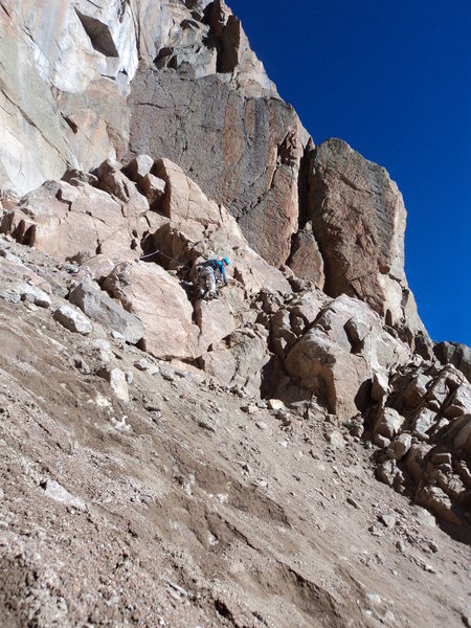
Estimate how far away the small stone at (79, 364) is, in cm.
590.6
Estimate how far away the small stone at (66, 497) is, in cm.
343.8
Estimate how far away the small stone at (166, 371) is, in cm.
837.9
